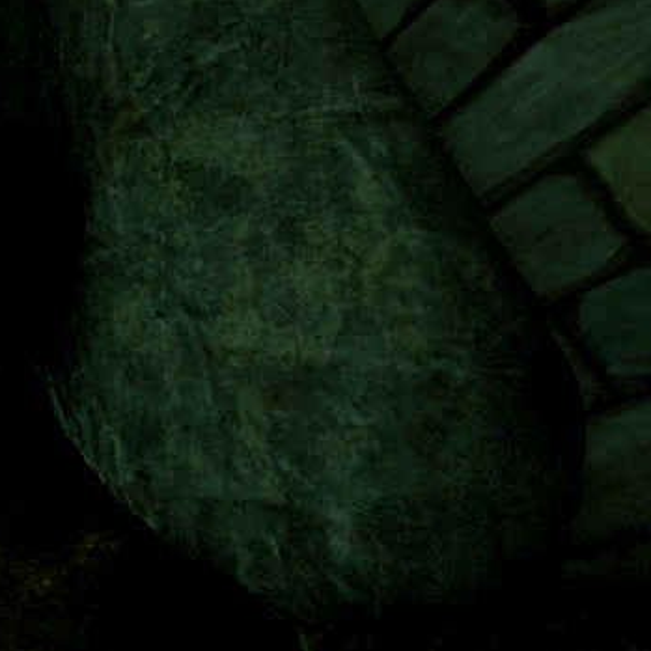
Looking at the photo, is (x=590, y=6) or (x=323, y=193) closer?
(x=590, y=6)

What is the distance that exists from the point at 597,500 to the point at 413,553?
0.78 metres

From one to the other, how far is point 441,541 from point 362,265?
122cm

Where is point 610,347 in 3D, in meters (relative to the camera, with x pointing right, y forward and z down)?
(1.04, 2.48, 0.06)

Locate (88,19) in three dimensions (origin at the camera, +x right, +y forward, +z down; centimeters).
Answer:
(-136, 306, -176)

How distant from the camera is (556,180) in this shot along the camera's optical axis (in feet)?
7.90

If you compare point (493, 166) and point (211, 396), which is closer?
point (493, 166)

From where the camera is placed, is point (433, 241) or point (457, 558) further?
point (457, 558)

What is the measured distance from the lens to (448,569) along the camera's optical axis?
2867 mm

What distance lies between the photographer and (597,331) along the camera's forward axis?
2484 millimetres

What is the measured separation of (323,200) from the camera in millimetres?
2739

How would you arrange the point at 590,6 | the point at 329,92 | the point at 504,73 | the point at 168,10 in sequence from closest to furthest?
the point at 590,6 → the point at 504,73 → the point at 329,92 → the point at 168,10

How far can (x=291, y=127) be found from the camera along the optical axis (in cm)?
275

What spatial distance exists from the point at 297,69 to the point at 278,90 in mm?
131

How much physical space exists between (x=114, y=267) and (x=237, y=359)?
0.97m

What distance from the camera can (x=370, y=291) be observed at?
2718mm

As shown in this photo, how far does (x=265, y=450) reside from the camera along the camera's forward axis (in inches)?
118

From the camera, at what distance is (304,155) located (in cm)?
275

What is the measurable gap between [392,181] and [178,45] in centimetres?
138

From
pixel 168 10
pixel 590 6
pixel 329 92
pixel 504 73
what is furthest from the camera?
pixel 168 10

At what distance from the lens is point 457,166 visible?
259 cm

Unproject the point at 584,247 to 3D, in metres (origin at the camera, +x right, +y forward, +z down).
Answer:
(0.96, 2.43, -0.32)

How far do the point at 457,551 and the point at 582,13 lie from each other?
220cm
